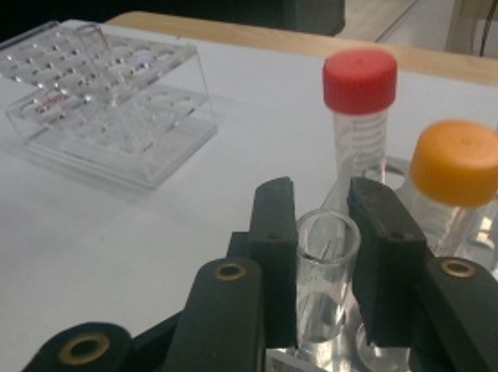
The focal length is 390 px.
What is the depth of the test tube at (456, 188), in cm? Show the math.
True size ≈ 1.9 cm
Edge pixels: (409, 168), (487, 202)
Apparent size = √((487 − 409)² + (202 − 168)²) = 85 px
Depth = focal length × true size ÷ apparent size = 390 × 1.9 ÷ 85 = 8.7 cm
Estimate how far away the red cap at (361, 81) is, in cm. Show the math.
True size ≈ 2.0 cm
Edge pixels: (324, 81), (396, 81)
Apparent size = 396 − 324 = 72 px
Depth = focal length × true size ÷ apparent size = 390 × 2.0 ÷ 72 = 10.8 cm
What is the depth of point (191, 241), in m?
0.246
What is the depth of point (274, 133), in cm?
32.3
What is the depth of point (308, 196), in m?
0.267
